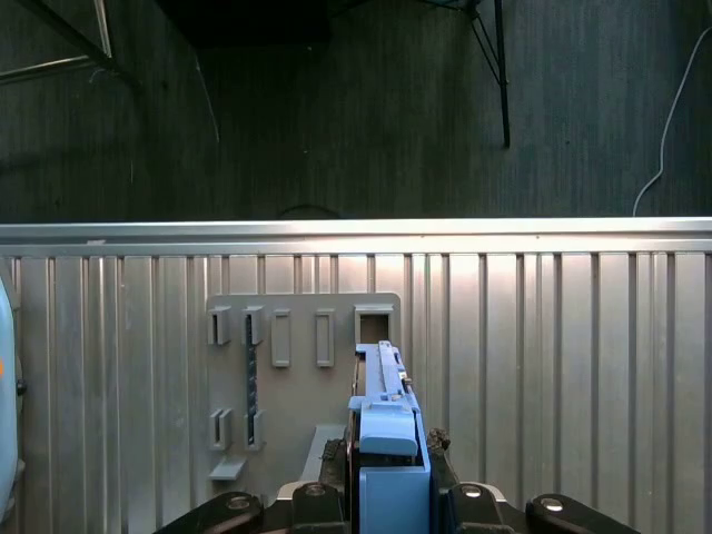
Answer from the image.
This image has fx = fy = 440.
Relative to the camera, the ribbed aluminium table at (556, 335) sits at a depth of forty-six centimetres.
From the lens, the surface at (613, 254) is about forty-six centimetres away.
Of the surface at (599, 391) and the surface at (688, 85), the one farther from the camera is the surface at (688, 85).
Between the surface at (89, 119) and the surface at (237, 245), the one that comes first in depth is the surface at (237, 245).
